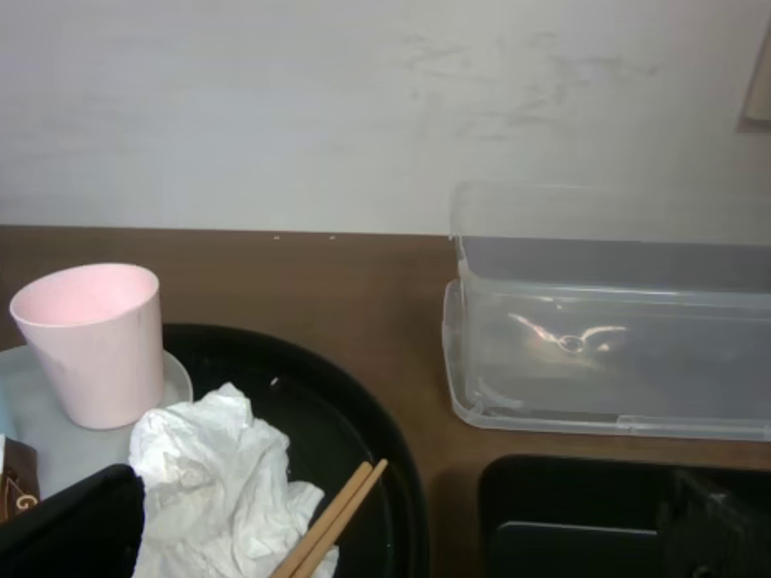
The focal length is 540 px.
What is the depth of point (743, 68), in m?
0.530
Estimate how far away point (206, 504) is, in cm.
25.5
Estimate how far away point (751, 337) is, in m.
0.307
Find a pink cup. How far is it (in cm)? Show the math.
Position in the image: (112, 293)
Endpoints: (83, 266), (91, 427)
Size in the image = sqrt((91 - 83)^2 + (427 - 266)^2) = 161 px
Actual size: about 10.0 cm
Depth = focal length * actual size / size in the image = 540 * 10.0 / 161 = 33.5 cm
